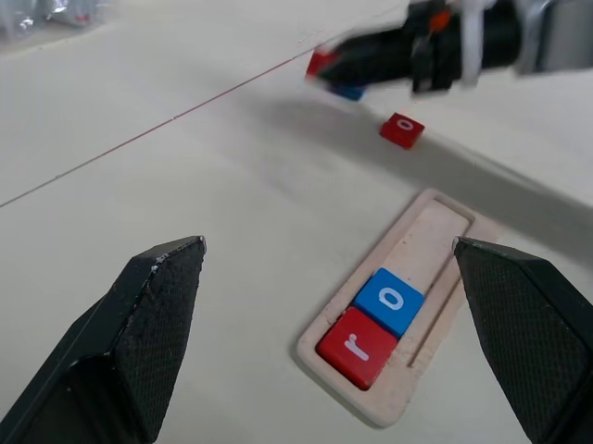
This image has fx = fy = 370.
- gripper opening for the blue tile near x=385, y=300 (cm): 3.1
